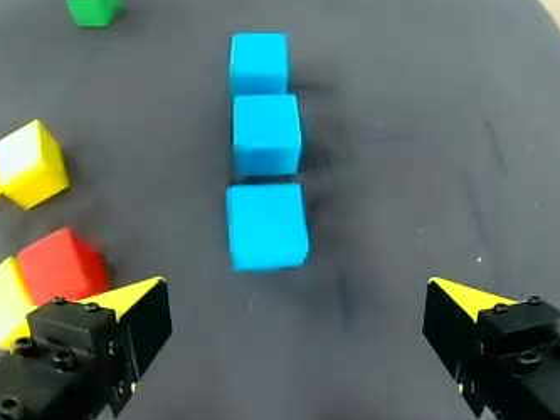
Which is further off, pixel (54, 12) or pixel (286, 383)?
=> pixel (54, 12)
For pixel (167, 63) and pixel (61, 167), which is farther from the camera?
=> pixel (167, 63)
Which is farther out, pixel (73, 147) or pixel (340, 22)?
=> pixel (340, 22)
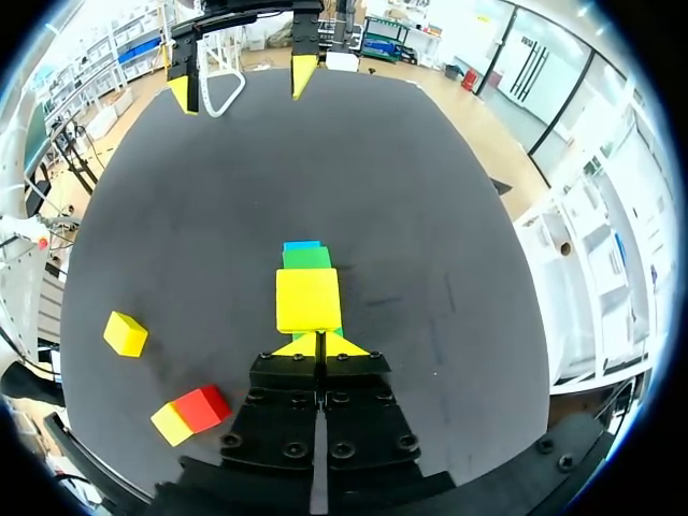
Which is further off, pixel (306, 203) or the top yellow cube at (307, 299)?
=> pixel (306, 203)
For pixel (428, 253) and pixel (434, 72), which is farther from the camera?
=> pixel (434, 72)
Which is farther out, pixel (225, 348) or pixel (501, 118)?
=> pixel (501, 118)
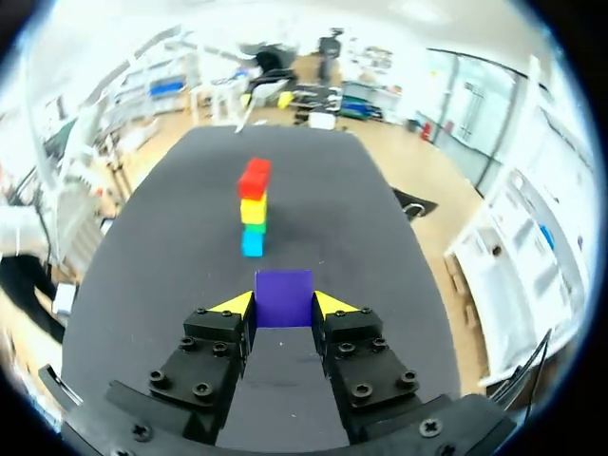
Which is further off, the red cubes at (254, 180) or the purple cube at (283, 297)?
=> the red cubes
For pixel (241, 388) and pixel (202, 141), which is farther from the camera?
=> pixel (202, 141)
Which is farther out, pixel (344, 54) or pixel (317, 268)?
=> pixel (344, 54)
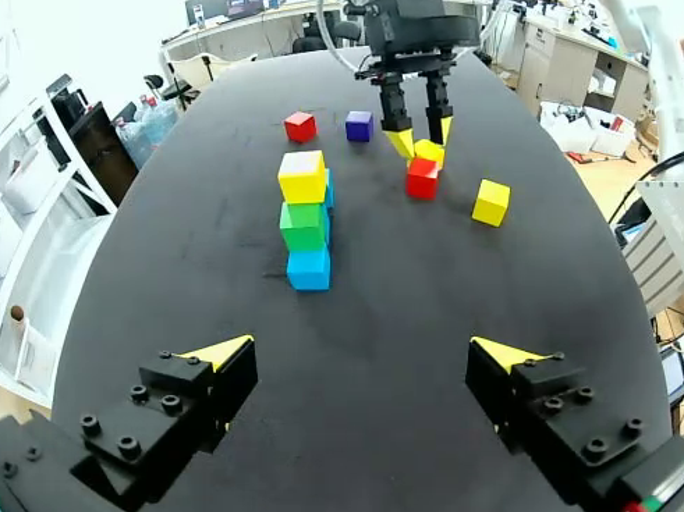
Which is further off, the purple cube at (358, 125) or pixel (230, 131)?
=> pixel (230, 131)
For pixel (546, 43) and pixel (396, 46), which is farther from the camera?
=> pixel (546, 43)
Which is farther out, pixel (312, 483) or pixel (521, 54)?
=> pixel (521, 54)
